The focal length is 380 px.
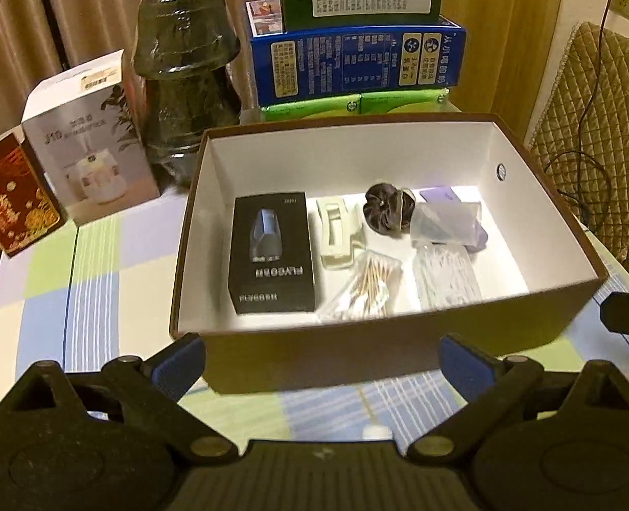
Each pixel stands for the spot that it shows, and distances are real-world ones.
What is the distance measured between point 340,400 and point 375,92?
380mm

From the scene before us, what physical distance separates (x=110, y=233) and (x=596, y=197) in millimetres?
1012

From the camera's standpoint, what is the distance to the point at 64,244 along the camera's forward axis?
44.4 centimetres

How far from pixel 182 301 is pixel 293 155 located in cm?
23.0

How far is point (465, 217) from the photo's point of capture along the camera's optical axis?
1.287ft

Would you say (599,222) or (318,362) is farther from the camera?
(599,222)

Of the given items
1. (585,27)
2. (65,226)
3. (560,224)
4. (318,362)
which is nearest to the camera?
(318,362)

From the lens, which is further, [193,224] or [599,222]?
[599,222]

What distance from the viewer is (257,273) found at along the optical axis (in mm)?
353

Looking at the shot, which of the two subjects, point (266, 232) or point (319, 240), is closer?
point (266, 232)

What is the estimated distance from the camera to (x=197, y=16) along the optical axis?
0.328 m

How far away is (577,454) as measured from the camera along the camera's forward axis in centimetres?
4.9

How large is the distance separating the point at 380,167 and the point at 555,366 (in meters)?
0.304

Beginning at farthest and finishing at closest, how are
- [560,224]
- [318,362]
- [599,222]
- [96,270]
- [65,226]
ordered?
1. [599,222]
2. [65,226]
3. [96,270]
4. [560,224]
5. [318,362]

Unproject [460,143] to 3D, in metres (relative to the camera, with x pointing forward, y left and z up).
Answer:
(0.427, -0.178, 0.136)

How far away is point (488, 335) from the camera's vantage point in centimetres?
28.4

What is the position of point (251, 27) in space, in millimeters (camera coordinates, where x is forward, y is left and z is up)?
(415, 81, 287)

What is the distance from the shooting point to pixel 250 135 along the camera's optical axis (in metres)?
0.397

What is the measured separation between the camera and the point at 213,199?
403mm

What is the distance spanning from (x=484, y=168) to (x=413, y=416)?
12.79 inches

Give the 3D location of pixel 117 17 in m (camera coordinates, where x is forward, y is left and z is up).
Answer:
(1.012, 0.697, 0.827)

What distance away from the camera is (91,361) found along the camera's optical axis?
34.1 cm

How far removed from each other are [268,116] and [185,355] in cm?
40.4
